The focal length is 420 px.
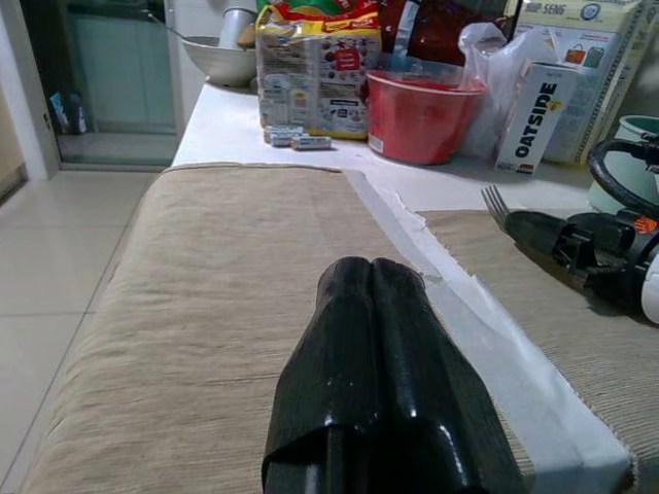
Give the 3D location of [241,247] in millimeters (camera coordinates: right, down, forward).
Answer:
(-62, 1, 280)

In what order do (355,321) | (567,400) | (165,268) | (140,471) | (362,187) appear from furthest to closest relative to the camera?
(362,187)
(165,268)
(567,400)
(140,471)
(355,321)

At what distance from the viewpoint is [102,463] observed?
0.147 m

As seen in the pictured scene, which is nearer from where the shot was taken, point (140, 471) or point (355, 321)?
point (355, 321)

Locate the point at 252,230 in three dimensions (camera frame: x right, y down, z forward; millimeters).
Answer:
(-58, -12, 301)

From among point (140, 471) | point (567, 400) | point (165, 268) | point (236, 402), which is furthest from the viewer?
point (165, 268)

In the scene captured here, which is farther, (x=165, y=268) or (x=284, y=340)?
(x=165, y=268)

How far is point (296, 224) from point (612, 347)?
0.216 metres

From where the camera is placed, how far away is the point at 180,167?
38.4 cm

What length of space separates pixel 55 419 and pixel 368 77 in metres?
0.419

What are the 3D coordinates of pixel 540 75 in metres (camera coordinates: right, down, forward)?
(0.207, -0.172, 0.417)

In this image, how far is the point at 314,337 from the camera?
6.8 cm

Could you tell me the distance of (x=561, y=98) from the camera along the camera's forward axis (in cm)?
42.6

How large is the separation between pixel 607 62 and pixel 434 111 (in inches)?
8.02

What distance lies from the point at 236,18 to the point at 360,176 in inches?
16.08

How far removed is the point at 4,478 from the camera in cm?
80.3

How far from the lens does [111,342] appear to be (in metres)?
0.195

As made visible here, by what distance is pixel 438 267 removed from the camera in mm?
288

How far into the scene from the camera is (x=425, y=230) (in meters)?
0.334

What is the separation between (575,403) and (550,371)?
20 millimetres

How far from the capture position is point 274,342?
208mm

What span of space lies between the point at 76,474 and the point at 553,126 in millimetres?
489

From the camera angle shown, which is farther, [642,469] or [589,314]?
[589,314]
